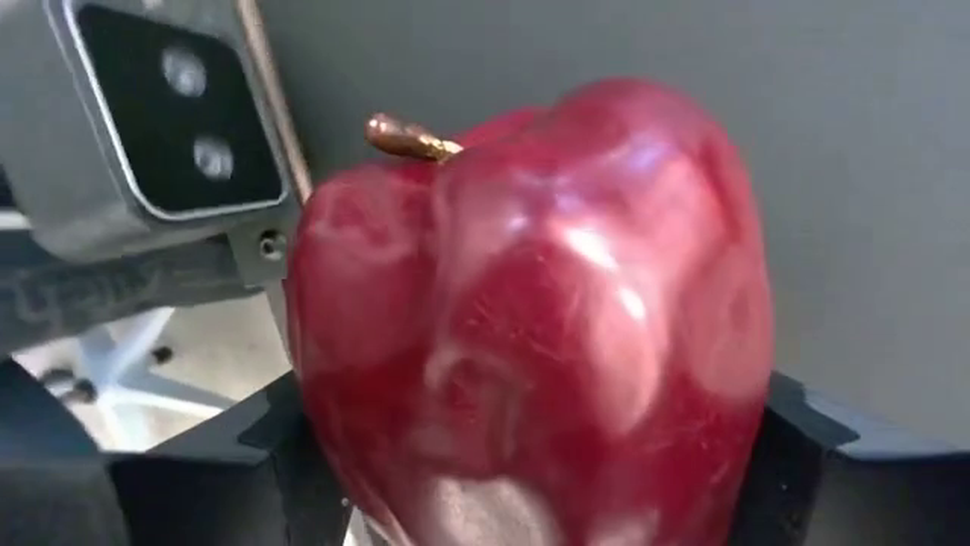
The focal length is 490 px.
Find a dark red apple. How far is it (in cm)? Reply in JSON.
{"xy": [529, 304], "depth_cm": 5.6}
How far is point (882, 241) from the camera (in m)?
0.115
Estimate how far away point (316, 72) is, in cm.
13.3
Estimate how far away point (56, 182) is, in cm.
8.2
